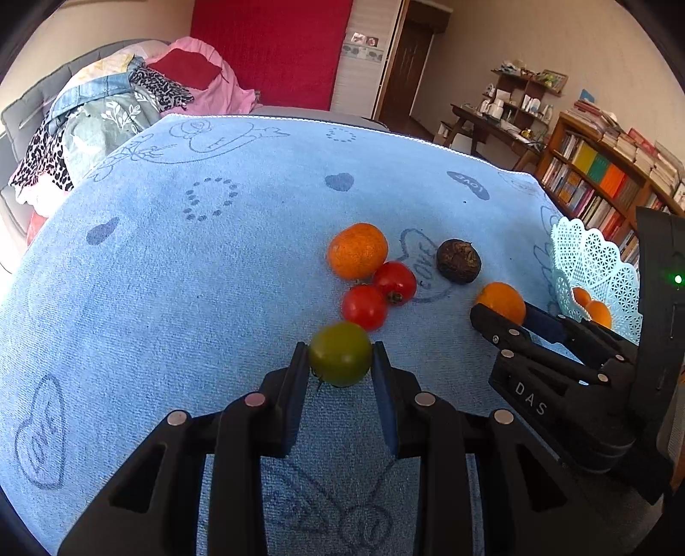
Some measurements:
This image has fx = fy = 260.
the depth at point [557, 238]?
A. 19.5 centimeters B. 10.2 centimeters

A

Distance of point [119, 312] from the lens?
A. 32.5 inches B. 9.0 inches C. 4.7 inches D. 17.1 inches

C

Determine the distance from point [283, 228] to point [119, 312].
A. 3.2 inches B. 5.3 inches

B

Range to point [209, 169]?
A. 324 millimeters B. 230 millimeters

B

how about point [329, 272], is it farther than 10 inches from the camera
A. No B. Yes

A

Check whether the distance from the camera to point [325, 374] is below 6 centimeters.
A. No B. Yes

A

